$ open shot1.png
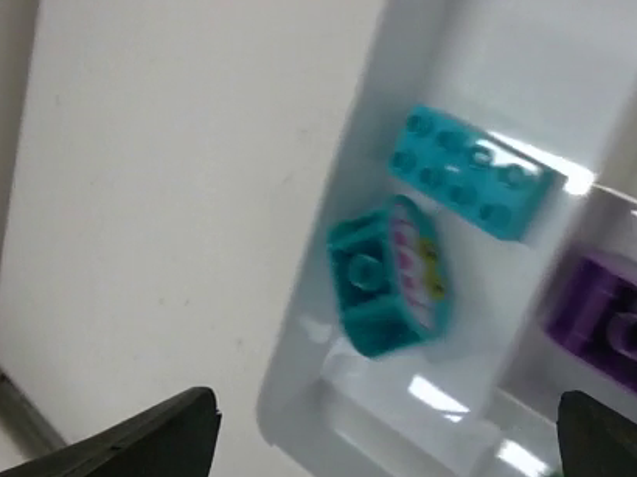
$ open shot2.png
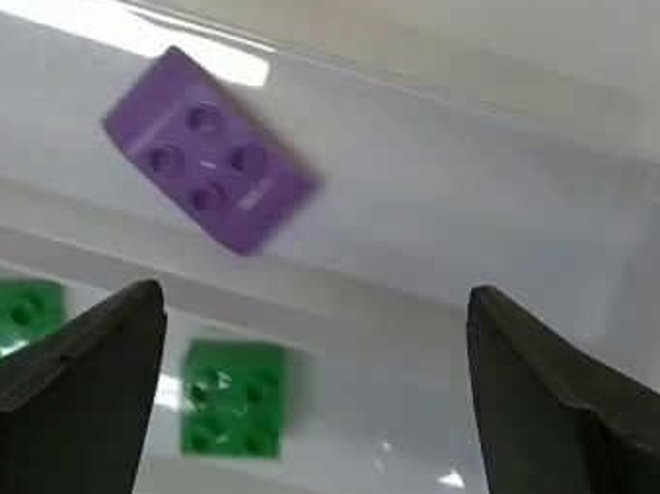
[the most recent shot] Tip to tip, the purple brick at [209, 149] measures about 59 millimeters.
